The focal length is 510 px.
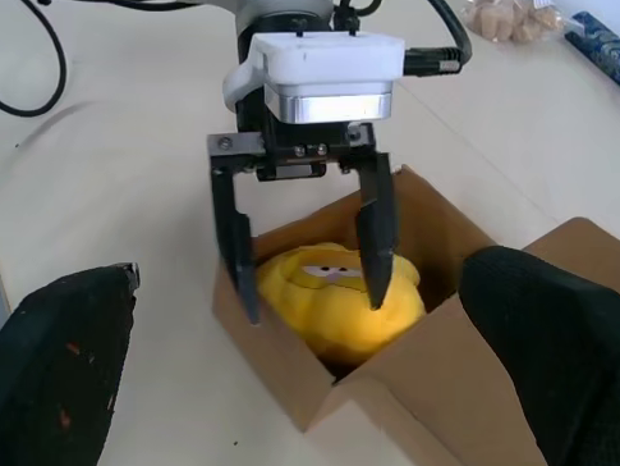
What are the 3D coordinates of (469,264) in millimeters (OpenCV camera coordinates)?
(32, 6, 104)

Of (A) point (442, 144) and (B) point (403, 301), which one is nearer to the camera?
(B) point (403, 301)

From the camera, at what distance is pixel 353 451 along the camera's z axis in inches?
10.40

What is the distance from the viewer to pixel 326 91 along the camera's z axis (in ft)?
0.552

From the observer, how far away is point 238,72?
22.0 centimetres

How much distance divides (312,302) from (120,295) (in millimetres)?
167

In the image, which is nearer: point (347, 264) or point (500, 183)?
point (347, 264)

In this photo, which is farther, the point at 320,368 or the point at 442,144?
the point at 442,144

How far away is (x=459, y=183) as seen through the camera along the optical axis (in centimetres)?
45.0

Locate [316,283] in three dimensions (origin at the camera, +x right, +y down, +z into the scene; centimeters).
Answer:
(0.3, 2.6, 25.9)

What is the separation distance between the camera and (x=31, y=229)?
0.328m

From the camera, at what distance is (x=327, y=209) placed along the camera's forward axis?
1.018 ft

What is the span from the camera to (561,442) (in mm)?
71

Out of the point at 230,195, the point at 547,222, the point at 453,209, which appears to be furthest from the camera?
the point at 547,222

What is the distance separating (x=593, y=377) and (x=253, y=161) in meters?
0.183

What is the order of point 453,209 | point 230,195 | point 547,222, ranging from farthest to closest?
point 547,222
point 453,209
point 230,195

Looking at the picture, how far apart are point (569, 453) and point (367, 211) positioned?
0.173 m

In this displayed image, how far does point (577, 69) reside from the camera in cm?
64.0

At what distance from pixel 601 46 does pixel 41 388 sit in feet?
2.517

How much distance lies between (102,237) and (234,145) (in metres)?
0.156

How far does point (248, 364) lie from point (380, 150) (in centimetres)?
25.1

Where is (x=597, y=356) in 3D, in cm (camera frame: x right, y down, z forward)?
(3.7, 1.6, 6.5)

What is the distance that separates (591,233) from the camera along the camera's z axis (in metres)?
0.288
